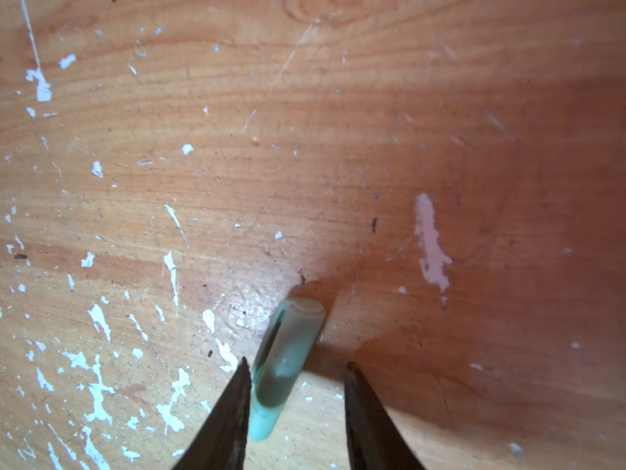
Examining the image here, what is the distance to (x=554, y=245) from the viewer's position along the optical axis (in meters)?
0.074

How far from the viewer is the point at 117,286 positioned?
0.123m

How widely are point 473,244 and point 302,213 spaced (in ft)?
0.172

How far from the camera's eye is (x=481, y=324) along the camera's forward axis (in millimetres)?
83

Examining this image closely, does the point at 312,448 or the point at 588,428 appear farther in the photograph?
the point at 312,448

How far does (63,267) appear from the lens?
0.131 metres

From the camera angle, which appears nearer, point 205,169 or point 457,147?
point 457,147

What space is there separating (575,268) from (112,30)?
0.558 ft

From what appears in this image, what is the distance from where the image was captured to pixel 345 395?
0.094m

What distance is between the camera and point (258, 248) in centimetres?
9.8

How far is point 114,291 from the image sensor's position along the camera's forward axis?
12.4 cm

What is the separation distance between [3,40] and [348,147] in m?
0.168

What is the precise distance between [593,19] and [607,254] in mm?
53

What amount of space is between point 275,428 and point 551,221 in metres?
0.120

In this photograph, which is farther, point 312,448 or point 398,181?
point 312,448

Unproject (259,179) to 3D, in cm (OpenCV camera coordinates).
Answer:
(-1.9, -1.8, 9.2)

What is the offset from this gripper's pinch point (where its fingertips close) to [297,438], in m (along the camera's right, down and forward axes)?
(0.000, 0.031, 0.016)

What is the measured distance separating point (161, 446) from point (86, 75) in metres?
0.172

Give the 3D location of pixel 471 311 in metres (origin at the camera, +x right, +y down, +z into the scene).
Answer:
(0.047, 0.022, 0.083)

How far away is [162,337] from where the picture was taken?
12.1 centimetres

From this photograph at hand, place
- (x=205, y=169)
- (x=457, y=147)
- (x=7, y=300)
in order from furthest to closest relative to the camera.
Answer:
(x=7, y=300) → (x=205, y=169) → (x=457, y=147)

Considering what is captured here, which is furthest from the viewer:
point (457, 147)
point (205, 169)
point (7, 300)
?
point (7, 300)

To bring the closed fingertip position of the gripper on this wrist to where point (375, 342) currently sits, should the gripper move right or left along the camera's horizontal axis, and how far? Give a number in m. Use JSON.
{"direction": "right", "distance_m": 0.028}

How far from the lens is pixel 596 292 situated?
2.92 inches

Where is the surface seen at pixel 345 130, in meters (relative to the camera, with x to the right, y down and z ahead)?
(0.010, -0.030, 0.081)

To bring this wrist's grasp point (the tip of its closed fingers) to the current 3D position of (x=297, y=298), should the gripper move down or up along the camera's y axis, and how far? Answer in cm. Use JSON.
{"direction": "up", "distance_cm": 2.6}

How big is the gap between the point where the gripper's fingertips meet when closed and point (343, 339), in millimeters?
22
